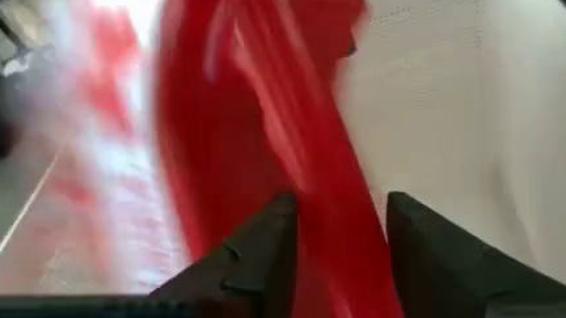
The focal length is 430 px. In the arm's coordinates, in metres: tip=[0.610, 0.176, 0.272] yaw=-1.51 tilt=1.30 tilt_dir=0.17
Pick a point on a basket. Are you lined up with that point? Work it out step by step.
Basket: at (471, 123)
Spot straight below the gripper: (348, 213)
Offset right in the image ≈ 0.064 m
Offset up in the image ≈ 0.187 m
Image right, in the arm's axes = (cos(yaw), sin(yaw)) = (cos(-1.51), sin(-1.51)) = (0.061, -0.998)
Image up, in the arm's axes = (-sin(yaw), cos(yaw)) = (0.998, 0.061)
Move = offset right * image right + offset up * image up = 0.064 * (0.061, -0.998) + 0.187 * (0.998, 0.061) = (0.191, -0.052) m
Target = tip + move = (0.610, 0.176) + (0.191, -0.052) = (0.801, 0.124) m
Distance to move = sqrt(0.191^2 + (-0.052)^2) = 0.198 m
Lined up (within 0.02 m)? 0.198 >= 0.02, so no
